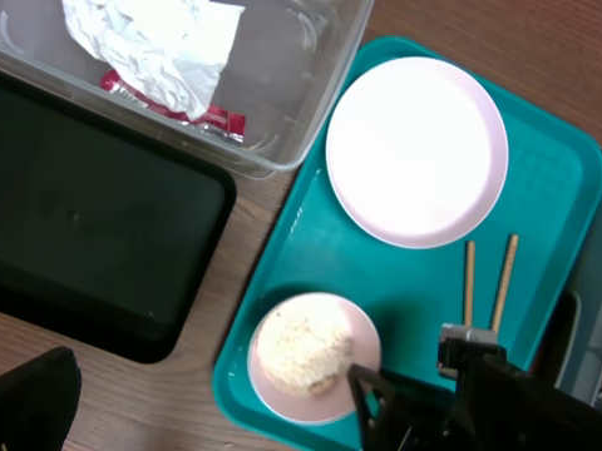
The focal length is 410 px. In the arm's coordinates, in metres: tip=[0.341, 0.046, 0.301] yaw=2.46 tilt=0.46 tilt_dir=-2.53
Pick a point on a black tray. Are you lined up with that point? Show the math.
Black tray: at (62, 226)
Spot straight below the gripper: (231, 257)
Error right in the image ≈ -0.157 m
Error up in the image ≈ 0.030 m
Image right, in the arm's axes = (cos(yaw), sin(yaw)) = (cos(2.46), sin(2.46)) = (-0.777, 0.630)
Image up, in the arm's axes = (-sin(yaw), cos(yaw)) = (-0.630, -0.777)
Move = error right × image right + error up × image up = -0.157 × (-0.777, 0.630) + 0.030 × (-0.630, -0.777) = (0.103, -0.122) m
Goal = tip + move = (0.341, 0.046) + (0.103, -0.122) = (0.444, -0.076) m
Distance to move = √(0.103² + (-0.122)²) = 0.160 m
Lined up (within 0.02 m)? 0.160 ≥ 0.02, so no
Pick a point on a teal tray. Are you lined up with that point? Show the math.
Teal tray: at (322, 256)
Spot straight below the gripper: (231, 257)
Error right in the image ≈ 0.091 m
Error up in the image ≈ 0.002 m
Image right, in the arm's axes = (cos(yaw), sin(yaw)) = (cos(2.46), sin(2.46)) = (-0.777, 0.630)
Image up, in the arm's axes = (-sin(yaw), cos(yaw)) = (-0.630, -0.777)
Move = error right × image right + error up × image up = 0.091 × (-0.777, 0.630) + 0.002 × (-0.630, -0.777) = (-0.072, 0.056) m
Goal = tip + move = (0.341, 0.046) + (-0.072, 0.056) = (0.269, 0.102) m
Distance to move = √((-0.072)² + 0.056²) = 0.091 m
Lined up (within 0.02 m)? 0.091 ≥ 0.02, so no
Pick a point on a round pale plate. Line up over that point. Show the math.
Round pale plate: at (418, 144)
Spot straight below the gripper: (231, 257)
Error right in the image ≈ 0.188 m
Error up in the image ≈ 0.116 m
Image right, in the arm's axes = (cos(yaw), sin(yaw)) = (cos(2.46), sin(2.46)) = (-0.777, 0.630)
Image up, in the arm's axes = (-sin(yaw), cos(yaw)) = (-0.630, -0.777)
Move = error right × image right + error up × image up = 0.188 × (-0.777, 0.630) + 0.116 × (-0.630, -0.777) = (-0.219, 0.028) m
Goal = tip + move = (0.341, 0.046) + (-0.219, 0.028) = (0.122, 0.074) m
Distance to move = √((-0.219)² + 0.028²) = 0.221 m
Already lined up (within 0.02 m)? 0.221 ≥ 0.02, so no
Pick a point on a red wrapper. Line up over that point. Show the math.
Red wrapper: at (220, 123)
Spot straight below the gripper: (231, 257)
Error right in the image ≈ -0.012 m
Error up in the image ≈ 0.120 m
Image right, in the arm's axes = (cos(yaw), sin(yaw)) = (cos(2.46), sin(2.46)) = (-0.777, 0.630)
Image up, in the arm's axes = (-sin(yaw), cos(yaw)) = (-0.630, -0.777)
Move = error right × image right + error up × image up = -0.012 × (-0.777, 0.630) + 0.120 × (-0.630, -0.777) = (-0.066, -0.101) m
Goal = tip + move = (0.341, 0.046) + (-0.066, -0.101) = (0.275, -0.055) m
Distance to move = √((-0.066)² + (-0.101)²) = 0.121 m
Already lined up (within 0.02 m)? 0.121 ≥ 0.02, so no
